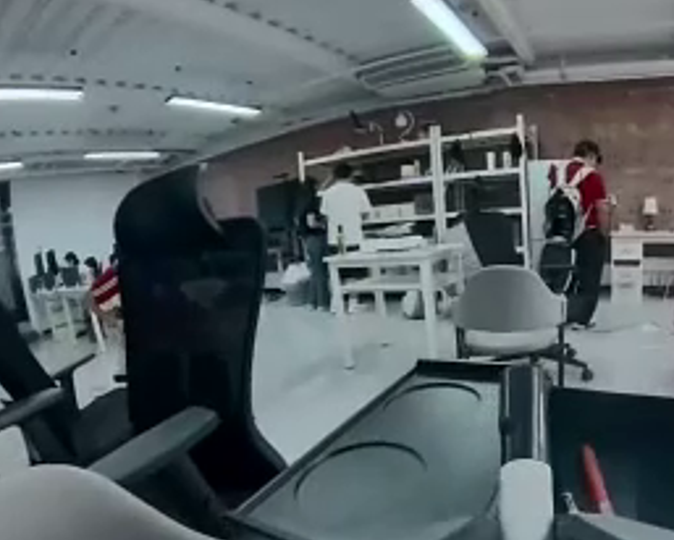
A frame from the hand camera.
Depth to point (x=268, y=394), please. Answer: 257.5 cm
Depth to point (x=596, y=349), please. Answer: 216.3 cm
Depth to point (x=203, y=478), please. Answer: 61.0 cm
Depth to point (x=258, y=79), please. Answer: 474.4 cm
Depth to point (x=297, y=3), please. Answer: 324.4 cm
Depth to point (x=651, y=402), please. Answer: 23.7 cm
